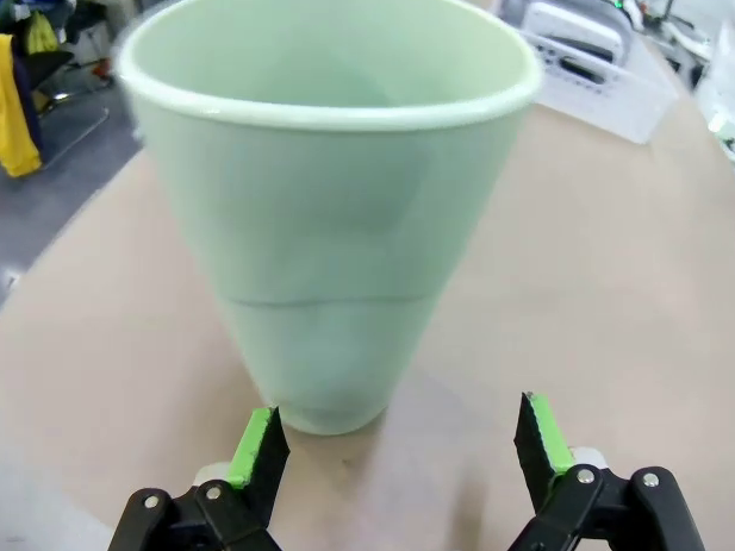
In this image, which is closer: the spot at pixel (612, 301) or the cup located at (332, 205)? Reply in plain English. Between the spot at pixel (612, 301) and the cup located at (332, 205), the one closer to the camera is the cup located at (332, 205).
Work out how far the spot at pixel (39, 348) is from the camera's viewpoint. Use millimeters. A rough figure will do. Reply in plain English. The camera depth at the spot at pixel (39, 348) is 189mm.
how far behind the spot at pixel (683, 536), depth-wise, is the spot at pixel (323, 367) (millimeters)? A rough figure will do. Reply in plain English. The extra depth of the spot at pixel (323, 367) over the spot at pixel (683, 536) is 59mm.
